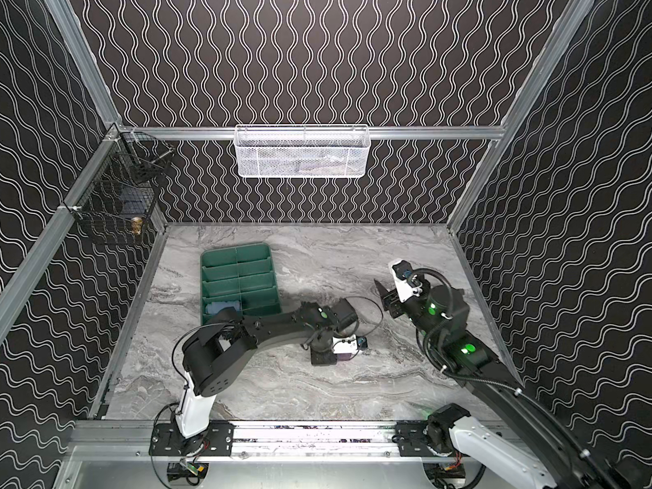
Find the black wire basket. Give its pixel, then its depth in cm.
(119, 198), 93.9 cm
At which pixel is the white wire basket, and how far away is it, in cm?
(259, 155), 87.4 cm
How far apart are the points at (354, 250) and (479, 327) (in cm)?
47.2
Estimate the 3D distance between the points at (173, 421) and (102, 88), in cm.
87.7
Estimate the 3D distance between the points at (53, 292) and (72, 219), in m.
0.17
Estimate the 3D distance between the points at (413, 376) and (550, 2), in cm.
98.3
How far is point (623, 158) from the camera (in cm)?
60.8
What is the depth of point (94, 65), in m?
0.81
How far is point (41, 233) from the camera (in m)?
0.66
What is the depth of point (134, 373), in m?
0.87
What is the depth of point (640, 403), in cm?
57.4
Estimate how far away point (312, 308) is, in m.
0.67
